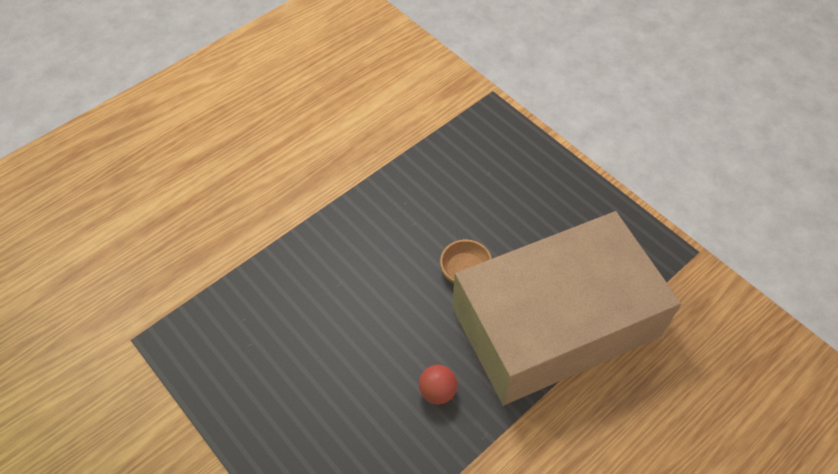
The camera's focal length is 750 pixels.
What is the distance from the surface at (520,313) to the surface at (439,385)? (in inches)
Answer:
4.6
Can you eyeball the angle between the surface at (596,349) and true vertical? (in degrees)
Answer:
0
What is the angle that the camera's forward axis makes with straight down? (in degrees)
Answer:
33
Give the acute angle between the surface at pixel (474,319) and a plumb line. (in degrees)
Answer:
2
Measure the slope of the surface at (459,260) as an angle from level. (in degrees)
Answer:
1
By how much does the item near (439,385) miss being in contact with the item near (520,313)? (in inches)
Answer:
1.5
